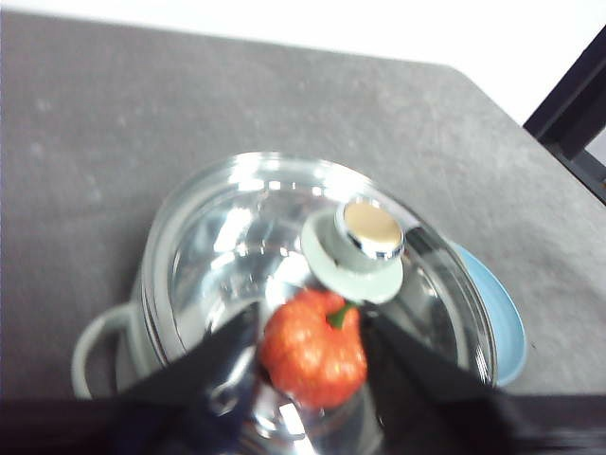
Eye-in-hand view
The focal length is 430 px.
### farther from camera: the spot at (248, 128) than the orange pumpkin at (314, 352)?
yes

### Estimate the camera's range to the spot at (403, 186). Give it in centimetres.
66.9

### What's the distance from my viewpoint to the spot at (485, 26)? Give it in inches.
41.9

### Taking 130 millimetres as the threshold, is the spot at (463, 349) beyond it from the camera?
yes

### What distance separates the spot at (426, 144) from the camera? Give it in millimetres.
788

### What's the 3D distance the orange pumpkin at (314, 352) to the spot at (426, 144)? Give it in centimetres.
59.0

